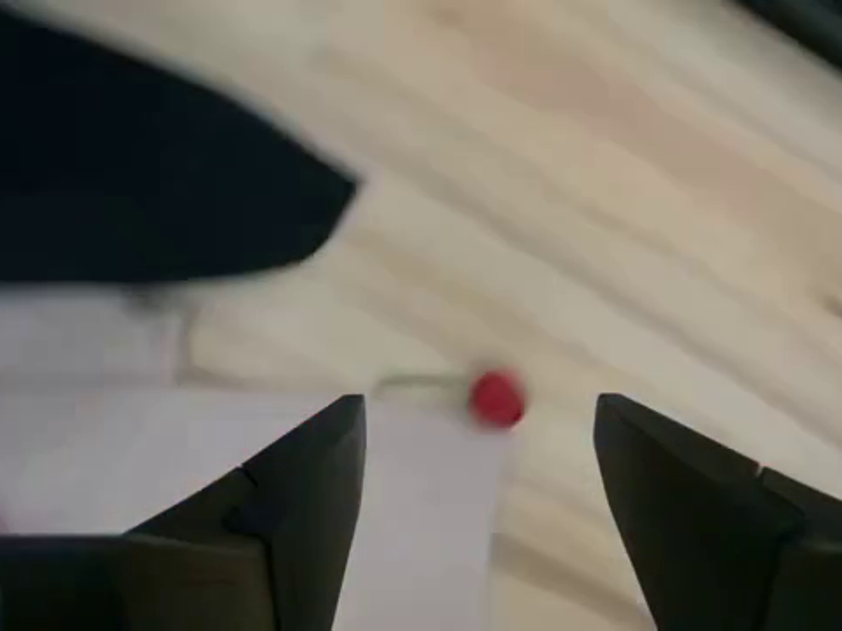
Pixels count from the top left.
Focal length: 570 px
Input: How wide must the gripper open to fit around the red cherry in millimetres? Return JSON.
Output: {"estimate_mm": 24}
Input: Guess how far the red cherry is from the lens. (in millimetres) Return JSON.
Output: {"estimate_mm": 248}
